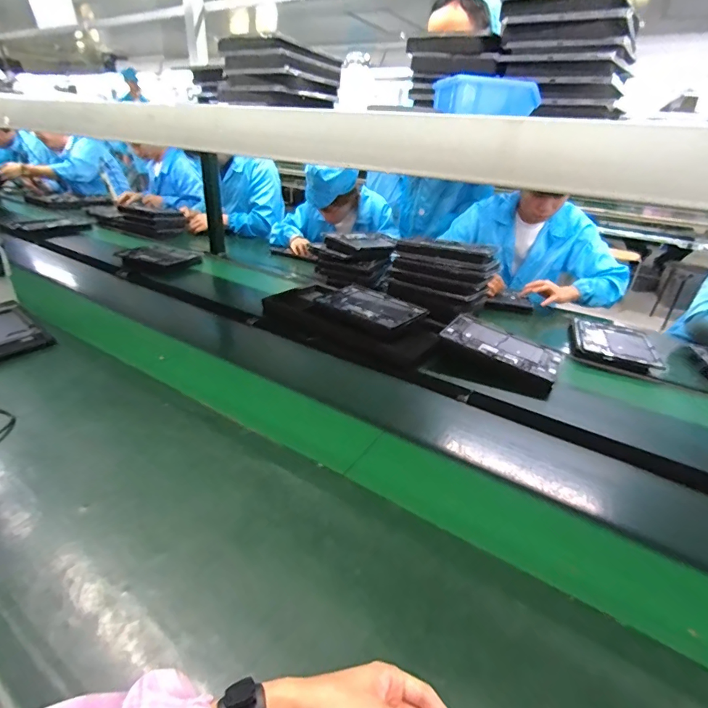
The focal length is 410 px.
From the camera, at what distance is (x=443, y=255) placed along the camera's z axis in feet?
3.58

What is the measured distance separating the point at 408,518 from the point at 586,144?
1.457ft

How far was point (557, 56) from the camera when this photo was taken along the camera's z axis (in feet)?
2.01

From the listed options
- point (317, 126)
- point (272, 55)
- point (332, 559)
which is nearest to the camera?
point (317, 126)

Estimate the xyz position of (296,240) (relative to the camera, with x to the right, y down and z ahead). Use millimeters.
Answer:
(-228, -451, 1624)

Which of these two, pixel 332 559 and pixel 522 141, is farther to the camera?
pixel 332 559

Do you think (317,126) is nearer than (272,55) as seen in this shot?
Yes

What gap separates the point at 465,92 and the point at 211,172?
0.94 m

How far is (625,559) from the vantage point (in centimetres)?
50.8

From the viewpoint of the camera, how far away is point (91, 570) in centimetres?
45.5

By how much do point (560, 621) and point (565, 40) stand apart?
0.77 meters

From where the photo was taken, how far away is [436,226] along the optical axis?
153.4 centimetres

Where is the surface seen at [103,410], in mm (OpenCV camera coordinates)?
(-427, 96, 694)

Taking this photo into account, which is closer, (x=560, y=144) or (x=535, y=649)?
(x=560, y=144)

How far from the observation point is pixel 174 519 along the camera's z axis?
0.52 metres

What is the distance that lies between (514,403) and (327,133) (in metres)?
0.60

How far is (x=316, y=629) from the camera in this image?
41.6 centimetres

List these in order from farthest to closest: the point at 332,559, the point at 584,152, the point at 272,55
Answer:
1. the point at 272,55
2. the point at 332,559
3. the point at 584,152

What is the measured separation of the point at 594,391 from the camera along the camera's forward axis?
893 mm

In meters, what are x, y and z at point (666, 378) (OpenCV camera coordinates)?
(0.691, 0.054, 0.899)

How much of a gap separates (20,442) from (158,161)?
1.88m

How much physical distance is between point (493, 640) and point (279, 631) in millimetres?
215

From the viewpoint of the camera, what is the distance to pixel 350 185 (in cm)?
144.0
